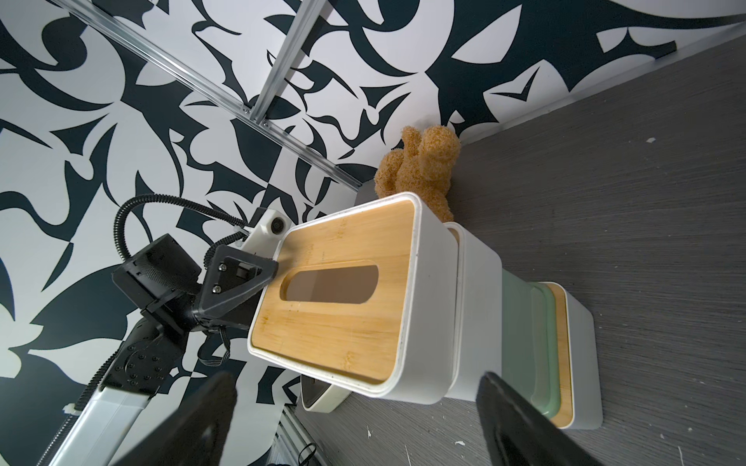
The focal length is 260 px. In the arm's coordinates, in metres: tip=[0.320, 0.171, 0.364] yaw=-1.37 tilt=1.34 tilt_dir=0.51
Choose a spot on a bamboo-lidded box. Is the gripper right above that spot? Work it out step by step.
Bamboo-lidded box: at (353, 322)
Where the gripper would land: (642, 449)
Offset right in the picture ≈ -0.054 m
Offset up in the picture ≈ 0.050 m
Picture right, in the arm's axes = (cos(yaw), sin(yaw)) = (cos(-1.37), sin(-1.37)) = (0.199, -0.980)
Picture up, in the arm's axes = (-sin(yaw), cos(yaw)) = (0.980, 0.199)
Move = offset right · picture right + offset up · picture up = -0.054 · (0.199, -0.980) + 0.050 · (0.980, 0.199) = (0.038, 0.063) m
New position = tip + move = (0.320, 0.171) + (0.038, 0.063) = (0.358, 0.234) m
Distance to move = √(0.038² + 0.063²) = 0.074 m
Lined up (within 0.02 m)? 0.074 ≥ 0.02, so no
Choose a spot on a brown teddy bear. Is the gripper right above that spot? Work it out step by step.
Brown teddy bear: at (436, 146)
Where the gripper would land: (642, 449)
Offset right in the picture ≈ -0.030 m
Offset up in the picture ≈ 0.376 m
Picture right, in the arm's axes = (cos(yaw), sin(yaw)) = (cos(-1.37), sin(-1.37)) = (0.199, -0.980)
Picture up, in the arm's axes = (-sin(yaw), cos(yaw)) = (0.980, 0.199)
Move = offset right · picture right + offset up · picture up = -0.030 · (0.199, -0.980) + 0.376 · (0.980, 0.199) = (0.363, 0.104) m
New position = tip + move = (0.320, 0.171) + (0.363, 0.104) = (0.683, 0.275) m
Distance to move = √(0.363² + 0.104²) = 0.378 m
Lined up (within 0.02 m)? 0.378 ≥ 0.02, so no
